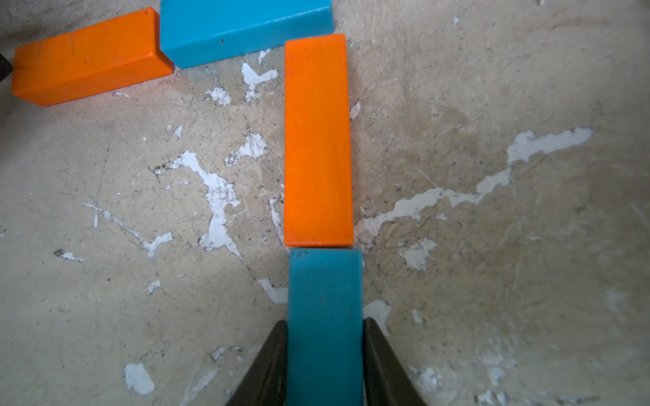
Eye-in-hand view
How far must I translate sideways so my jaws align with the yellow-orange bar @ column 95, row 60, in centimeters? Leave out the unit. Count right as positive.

-12.3

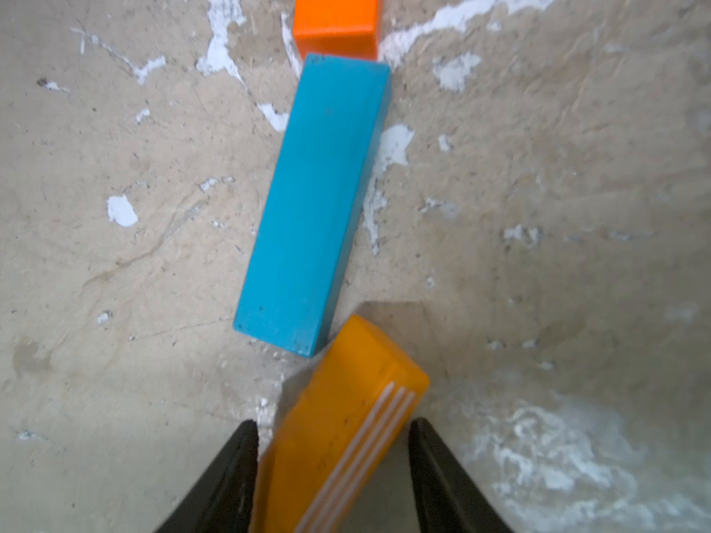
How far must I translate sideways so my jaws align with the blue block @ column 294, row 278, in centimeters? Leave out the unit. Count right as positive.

-1.3

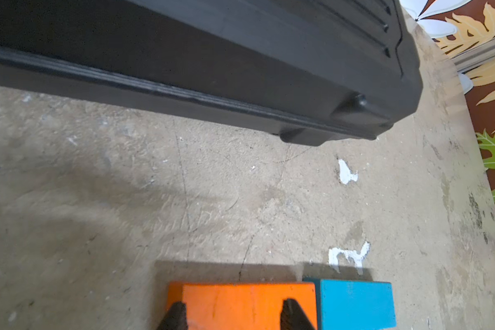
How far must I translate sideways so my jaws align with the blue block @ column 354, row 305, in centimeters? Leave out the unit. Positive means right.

7.7

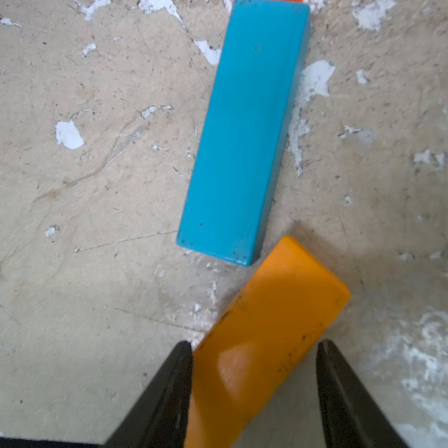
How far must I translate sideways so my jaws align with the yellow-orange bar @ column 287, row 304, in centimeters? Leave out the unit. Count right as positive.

1.1

